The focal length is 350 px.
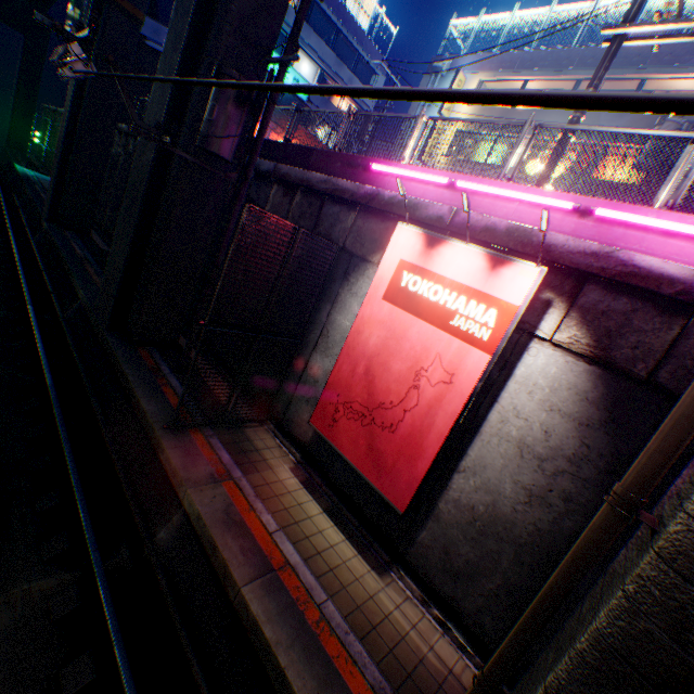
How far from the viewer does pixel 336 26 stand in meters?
27.2

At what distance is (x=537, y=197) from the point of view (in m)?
5.59

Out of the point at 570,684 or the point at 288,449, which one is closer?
the point at 570,684

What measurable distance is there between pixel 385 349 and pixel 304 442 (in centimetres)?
350

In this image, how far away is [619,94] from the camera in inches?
33.2

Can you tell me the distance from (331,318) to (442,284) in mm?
3160

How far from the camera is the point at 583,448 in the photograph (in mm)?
4805

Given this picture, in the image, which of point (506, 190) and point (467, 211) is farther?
point (506, 190)

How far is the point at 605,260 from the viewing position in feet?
15.3

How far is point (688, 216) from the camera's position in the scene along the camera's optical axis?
4.57m

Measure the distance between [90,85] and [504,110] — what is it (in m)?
21.6

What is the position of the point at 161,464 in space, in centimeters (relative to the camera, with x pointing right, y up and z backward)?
(-376, -238, -701)

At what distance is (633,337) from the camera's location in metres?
4.54

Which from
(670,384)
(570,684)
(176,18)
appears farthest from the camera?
(176,18)

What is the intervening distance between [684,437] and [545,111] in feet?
71.0

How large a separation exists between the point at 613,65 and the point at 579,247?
19.2 m

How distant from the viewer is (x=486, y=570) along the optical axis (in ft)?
17.9

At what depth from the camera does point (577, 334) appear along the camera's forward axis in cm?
494

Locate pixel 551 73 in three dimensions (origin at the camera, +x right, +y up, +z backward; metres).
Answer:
(10.76, 14.41, -18.27)

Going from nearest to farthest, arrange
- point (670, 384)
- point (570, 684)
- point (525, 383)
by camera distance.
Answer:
point (570, 684)
point (670, 384)
point (525, 383)

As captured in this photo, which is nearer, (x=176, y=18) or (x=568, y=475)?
(x=568, y=475)

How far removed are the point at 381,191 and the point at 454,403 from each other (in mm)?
4661

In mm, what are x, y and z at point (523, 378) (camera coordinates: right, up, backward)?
(2724, -494, -5363)
